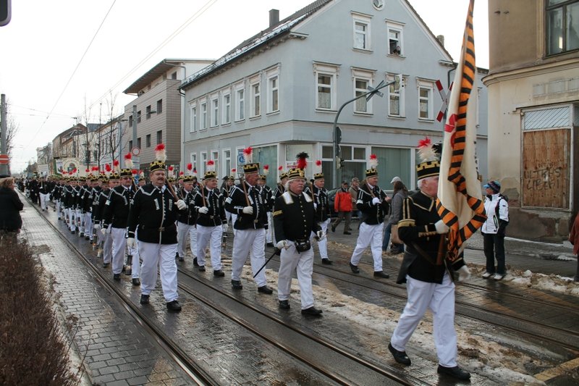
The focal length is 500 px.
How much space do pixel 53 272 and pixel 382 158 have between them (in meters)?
21.4

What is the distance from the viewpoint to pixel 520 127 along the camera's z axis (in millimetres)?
15180

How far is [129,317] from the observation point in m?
7.07

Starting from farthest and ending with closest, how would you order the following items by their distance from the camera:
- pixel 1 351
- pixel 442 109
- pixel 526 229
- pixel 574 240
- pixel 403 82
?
pixel 403 82, pixel 526 229, pixel 442 109, pixel 574 240, pixel 1 351

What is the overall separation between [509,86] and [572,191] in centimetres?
377

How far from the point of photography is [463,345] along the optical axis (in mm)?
5707

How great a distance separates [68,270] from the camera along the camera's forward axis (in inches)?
427

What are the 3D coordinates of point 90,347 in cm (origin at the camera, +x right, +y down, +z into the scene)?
(-230, 179, 575)

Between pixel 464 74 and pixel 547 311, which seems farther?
pixel 547 311

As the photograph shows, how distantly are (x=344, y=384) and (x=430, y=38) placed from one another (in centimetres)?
2986

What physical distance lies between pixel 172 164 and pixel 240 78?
1516cm

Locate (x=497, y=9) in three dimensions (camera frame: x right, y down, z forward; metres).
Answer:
(6.58, -5.81, 15.66)

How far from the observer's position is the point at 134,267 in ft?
30.7

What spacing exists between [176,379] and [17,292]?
2318 mm

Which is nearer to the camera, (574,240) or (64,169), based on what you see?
(574,240)

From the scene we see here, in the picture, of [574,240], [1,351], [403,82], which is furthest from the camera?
[403,82]

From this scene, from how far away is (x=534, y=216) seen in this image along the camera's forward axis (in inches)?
575

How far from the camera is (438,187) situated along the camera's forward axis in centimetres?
495

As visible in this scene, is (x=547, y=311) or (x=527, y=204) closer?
(x=547, y=311)

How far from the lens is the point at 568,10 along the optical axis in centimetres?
1422

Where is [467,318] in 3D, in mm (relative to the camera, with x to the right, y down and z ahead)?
(2485, 1751, 6930)

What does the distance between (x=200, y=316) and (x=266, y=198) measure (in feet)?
17.4

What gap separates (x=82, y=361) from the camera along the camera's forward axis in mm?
4770
